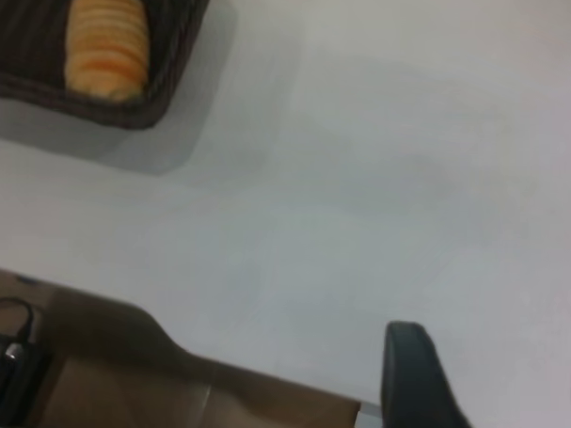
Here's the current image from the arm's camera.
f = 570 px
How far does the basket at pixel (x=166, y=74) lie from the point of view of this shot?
Roughly 41.9 centimeters.
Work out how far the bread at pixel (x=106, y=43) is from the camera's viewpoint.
Estimated at 43.7 centimeters.
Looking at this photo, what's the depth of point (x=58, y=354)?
Point (x=58, y=354) sits about 122.9 centimeters away.
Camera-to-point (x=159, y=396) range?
Point (x=159, y=396) sits about 120.2 centimeters away.
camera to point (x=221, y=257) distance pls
Estimated at 46.4 centimeters.
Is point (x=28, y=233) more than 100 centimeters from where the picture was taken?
no
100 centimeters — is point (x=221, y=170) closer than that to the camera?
yes
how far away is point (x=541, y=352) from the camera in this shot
Looks like 44.5 centimeters.
